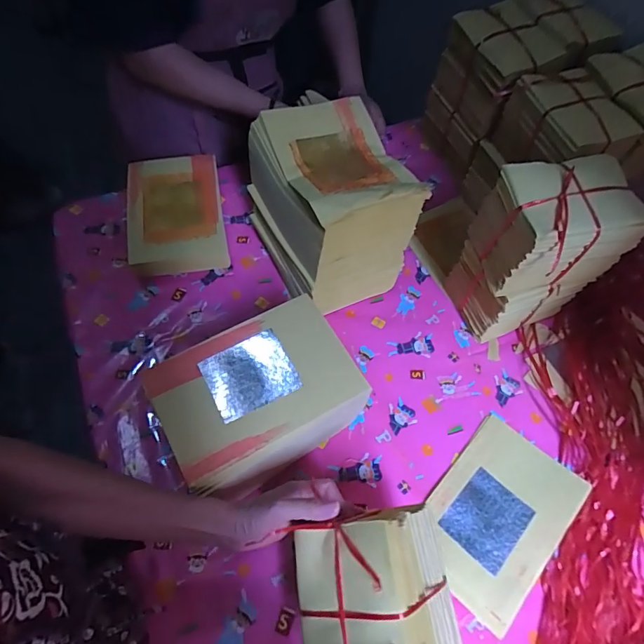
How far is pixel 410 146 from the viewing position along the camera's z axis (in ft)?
3.117

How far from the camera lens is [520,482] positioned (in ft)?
2.071

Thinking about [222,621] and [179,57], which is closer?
[222,621]

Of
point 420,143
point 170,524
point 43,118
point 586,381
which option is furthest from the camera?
point 43,118

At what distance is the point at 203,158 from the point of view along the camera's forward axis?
83.8 cm

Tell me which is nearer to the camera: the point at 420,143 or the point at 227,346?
the point at 227,346

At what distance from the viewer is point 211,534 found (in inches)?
17.04

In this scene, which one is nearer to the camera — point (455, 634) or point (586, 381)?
point (455, 634)

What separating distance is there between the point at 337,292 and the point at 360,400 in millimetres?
197

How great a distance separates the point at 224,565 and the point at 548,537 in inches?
16.70

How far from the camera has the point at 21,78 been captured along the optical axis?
1.388 metres

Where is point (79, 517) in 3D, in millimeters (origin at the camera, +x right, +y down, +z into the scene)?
(-208, 168, 386)

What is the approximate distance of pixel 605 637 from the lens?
534 millimetres

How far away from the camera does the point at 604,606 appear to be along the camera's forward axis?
1.799 ft

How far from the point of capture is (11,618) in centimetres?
23.2

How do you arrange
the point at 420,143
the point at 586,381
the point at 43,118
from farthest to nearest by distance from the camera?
the point at 43,118 > the point at 420,143 > the point at 586,381

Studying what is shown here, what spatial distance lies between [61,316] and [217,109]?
5.236ft

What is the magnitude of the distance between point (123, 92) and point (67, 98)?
0.358m

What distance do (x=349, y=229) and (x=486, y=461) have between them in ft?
1.259

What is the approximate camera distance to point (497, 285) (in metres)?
0.625

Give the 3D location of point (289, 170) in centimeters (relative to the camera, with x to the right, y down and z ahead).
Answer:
(-4.5, -20.7, 61.4)

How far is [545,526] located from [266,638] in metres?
0.384

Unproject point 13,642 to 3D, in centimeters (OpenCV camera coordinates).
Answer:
(-16.0, 16.6, 23.3)
